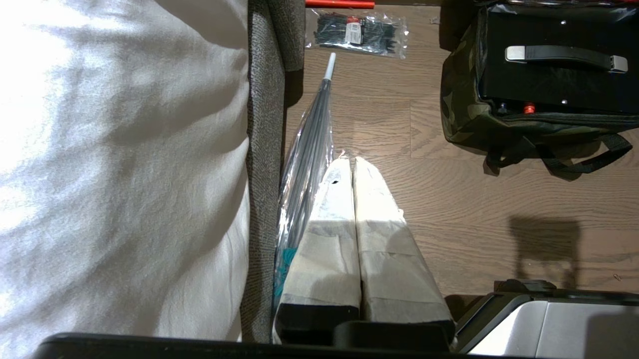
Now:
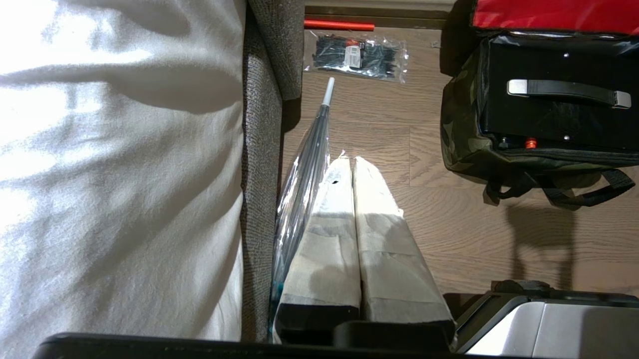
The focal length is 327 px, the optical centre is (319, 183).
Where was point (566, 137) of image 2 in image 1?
[564, 102]
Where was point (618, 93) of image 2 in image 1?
[614, 58]
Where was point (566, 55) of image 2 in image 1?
[563, 22]
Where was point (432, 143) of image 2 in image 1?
[432, 116]
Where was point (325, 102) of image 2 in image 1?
[327, 77]
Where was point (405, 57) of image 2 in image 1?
[405, 33]
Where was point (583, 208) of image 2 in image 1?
[582, 177]
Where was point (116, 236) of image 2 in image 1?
[135, 117]
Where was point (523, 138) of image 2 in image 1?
[521, 103]
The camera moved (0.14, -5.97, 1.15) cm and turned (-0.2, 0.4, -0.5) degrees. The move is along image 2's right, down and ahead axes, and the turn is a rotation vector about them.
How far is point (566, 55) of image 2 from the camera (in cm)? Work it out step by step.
Same point in image 1: (563, 22)
Lens distortion: small
Corrected for the turn = (563, 22) rotated by (0.2, -0.4, 0.5) degrees = (561, 24)
Parallax in y = 24 - 55 = -31 px
Pixels from centre = 24 - 183 = -159 px
Depth = (focal length × move down - pixels from centre × move ahead) / parallax = (327 × (-5.97) - (-159) × 1.15) / (-31) = (-1952.19 - (-182.85)) / (-31) = -1769.34 / (-31) = 57.1 cm
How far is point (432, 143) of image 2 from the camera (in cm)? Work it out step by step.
Same point in image 1: (432, 116)
Lens distortion: small
Corrected for the turn = (432, 116) rotated by (0.2, -0.4, 0.5) degrees = (430, 116)
Parallax in y = 116 - 143 = -27 px
Pixels from centre = 116 - 183 = -67 px
Depth = (focal length × move down - pixels from centre × move ahead) / parallax = (327 × (-5.97) - (-67) × 1.15) / (-27) = (-1952.19 - (-77.05)) / (-27) = -1875.14 / (-27) = 69.4 cm
